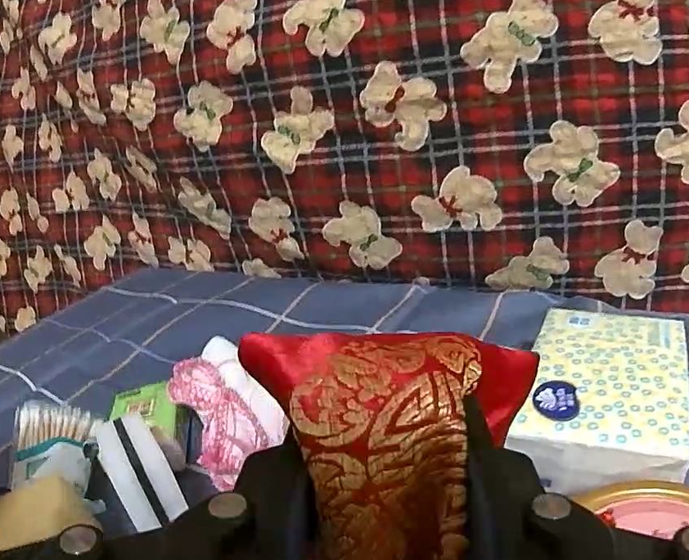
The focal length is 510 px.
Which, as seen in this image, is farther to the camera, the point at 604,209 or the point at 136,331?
the point at 136,331

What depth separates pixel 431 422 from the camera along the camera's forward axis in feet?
0.313

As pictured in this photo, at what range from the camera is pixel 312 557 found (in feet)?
0.296

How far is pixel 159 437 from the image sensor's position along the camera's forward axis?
260 millimetres

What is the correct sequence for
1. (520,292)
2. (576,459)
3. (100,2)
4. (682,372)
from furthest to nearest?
(100,2), (520,292), (682,372), (576,459)

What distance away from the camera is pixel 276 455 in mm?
96

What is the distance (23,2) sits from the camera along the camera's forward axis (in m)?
0.536

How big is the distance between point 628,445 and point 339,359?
5.88 inches

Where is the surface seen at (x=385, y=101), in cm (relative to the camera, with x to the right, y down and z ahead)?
(3.3, -15.0, 40.2)

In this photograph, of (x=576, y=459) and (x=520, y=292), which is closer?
(x=576, y=459)

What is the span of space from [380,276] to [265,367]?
0.384 metres

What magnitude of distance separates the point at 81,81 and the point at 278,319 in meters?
0.402

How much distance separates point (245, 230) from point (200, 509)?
0.478 metres

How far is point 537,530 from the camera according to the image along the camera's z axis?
0.069 m

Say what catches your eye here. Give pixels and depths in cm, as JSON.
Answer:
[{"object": "red-gold pouch", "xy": [391, 453], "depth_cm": 9.1}]

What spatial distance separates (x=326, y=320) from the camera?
433 mm

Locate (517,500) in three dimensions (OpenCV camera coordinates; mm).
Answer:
(30, 39, 78)

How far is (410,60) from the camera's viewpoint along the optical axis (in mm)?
379
